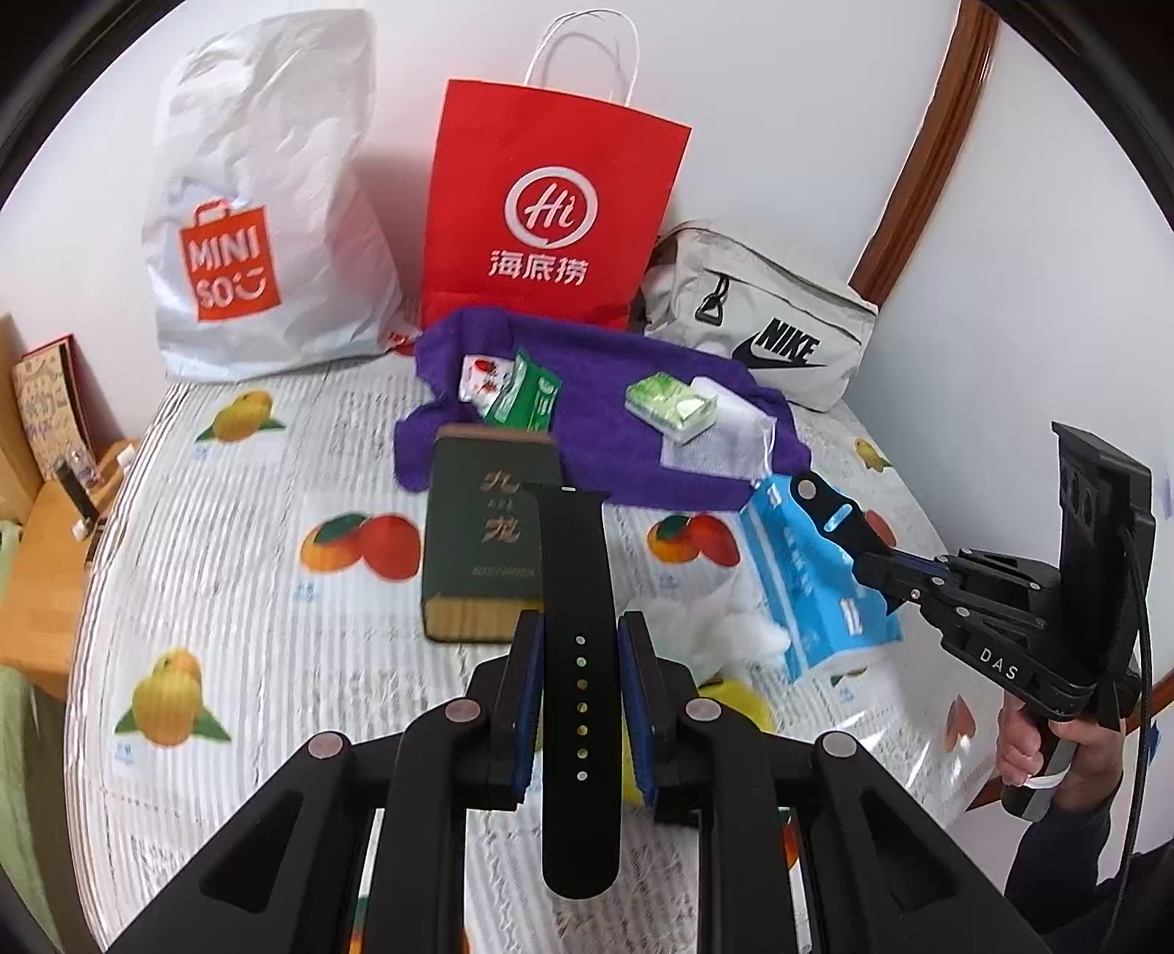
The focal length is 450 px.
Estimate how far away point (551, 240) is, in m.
0.374
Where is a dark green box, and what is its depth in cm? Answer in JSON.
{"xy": [481, 535], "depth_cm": 22.6}
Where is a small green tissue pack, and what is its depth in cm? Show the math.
Position in the image: (672, 404)
Edge pixels: (636, 383), (707, 429)
Span in pixels = sqrt((707 - 636)**2 + (429 - 383)**2) = 85 px
True span ~ 7.9 cm
Distance = focal length * true span / span in pixels = 450 * 7.9 / 85 = 41.8 cm
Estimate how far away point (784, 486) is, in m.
0.333
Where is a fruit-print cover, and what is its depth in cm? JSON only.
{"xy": [243, 557], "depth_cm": 23.6}
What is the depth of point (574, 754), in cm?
10.0
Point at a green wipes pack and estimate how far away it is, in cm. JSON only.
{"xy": [531, 392], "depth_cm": 38.0}
